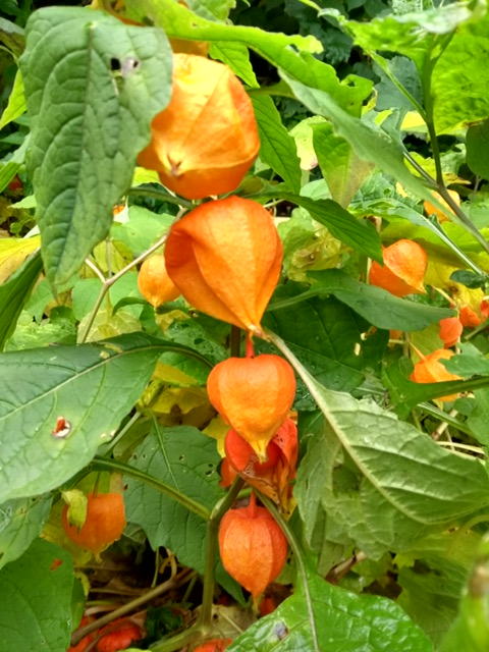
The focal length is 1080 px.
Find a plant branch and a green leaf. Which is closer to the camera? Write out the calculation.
Plant branch: pixel (132, 604), depth ~ 62.4 cm
Green leaf: pixel (88, 121), depth ~ 36.7 cm
Compare the depths: 36.7 < 62.4
Answer: green leaf
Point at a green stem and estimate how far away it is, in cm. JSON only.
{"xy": [213, 551], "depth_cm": 52.0}
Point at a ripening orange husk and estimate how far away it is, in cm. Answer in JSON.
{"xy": [203, 130], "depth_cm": 37.2}
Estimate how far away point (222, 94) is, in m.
0.376
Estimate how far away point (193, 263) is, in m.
0.412
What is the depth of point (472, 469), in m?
0.432
